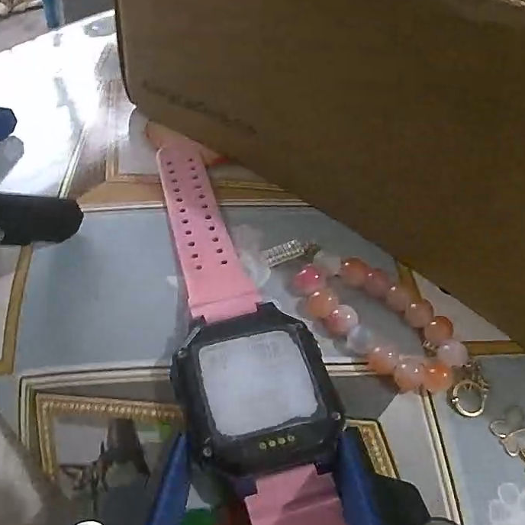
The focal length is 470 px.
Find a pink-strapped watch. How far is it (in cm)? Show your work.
Position in the image: (258, 397)
Opposite edges: (195, 457), (342, 407)
Size in the image = √((342 − 195)² + (457 − 407)²) = 155 px
Actual size ≈ 4.2 cm
Depth = focal length × actual size ÷ size in the image = 470 × 4.2 ÷ 155 = 12.7 cm
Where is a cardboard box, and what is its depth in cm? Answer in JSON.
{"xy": [500, 125], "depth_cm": 10.3}
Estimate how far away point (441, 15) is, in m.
0.092
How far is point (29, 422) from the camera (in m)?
0.132
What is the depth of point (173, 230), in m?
0.172
